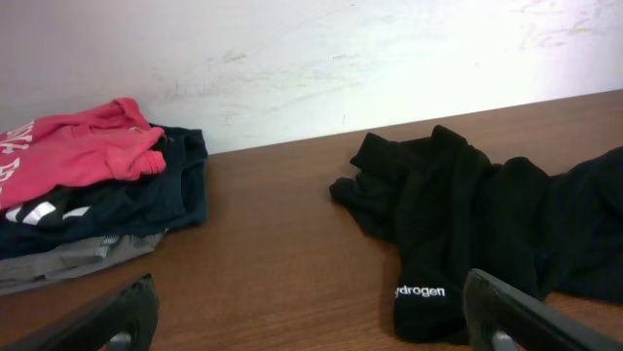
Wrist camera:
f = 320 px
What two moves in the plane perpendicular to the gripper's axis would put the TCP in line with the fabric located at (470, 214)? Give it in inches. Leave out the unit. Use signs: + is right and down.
[7.1, 4.8]
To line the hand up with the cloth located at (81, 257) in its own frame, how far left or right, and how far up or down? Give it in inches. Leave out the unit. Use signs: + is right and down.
[-10.1, 6.4]
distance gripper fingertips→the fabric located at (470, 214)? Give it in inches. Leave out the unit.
12.5
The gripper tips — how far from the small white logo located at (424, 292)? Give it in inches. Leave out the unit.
8.8
